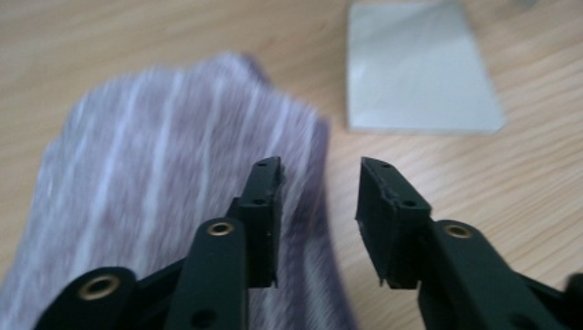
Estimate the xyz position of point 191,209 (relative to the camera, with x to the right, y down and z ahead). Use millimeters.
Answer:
(-31, 14, 93)

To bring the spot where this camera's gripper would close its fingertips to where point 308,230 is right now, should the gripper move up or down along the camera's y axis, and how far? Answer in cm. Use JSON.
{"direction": "down", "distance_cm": 2.6}

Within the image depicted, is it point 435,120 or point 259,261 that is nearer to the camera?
point 259,261

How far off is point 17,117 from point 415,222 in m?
0.249

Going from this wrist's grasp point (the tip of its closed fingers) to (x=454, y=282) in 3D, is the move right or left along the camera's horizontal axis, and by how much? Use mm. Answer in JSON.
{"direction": "right", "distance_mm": 20}

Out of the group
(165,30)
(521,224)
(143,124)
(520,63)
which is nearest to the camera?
(143,124)

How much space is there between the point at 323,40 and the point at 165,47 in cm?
12.1

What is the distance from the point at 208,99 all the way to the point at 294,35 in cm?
14.4

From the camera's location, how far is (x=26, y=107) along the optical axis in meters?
0.201

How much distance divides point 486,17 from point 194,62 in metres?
0.217

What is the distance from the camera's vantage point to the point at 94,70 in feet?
0.719

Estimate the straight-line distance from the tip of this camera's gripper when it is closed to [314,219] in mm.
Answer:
28

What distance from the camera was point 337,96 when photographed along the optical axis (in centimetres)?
18.3

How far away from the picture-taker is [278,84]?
194 mm

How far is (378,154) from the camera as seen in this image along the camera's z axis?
0.156 m

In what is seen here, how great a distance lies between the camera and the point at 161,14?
259 mm

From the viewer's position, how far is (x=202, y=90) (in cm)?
10.7

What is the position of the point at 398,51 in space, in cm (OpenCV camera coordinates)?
(7.3, -7.8, 20.4)

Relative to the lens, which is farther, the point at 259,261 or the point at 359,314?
the point at 359,314

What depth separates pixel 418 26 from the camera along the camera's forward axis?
219mm

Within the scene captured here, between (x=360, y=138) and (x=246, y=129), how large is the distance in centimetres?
7.5

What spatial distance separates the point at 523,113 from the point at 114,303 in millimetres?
202

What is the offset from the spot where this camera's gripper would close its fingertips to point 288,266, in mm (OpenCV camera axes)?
(-11, 39, 9)

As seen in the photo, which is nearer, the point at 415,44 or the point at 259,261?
the point at 259,261

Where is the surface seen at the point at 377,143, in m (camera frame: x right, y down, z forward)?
(0.046, -0.012, 0.160)

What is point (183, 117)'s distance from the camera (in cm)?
10.1

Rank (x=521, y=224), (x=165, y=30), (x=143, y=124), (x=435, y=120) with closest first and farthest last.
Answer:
(x=143, y=124), (x=521, y=224), (x=435, y=120), (x=165, y=30)
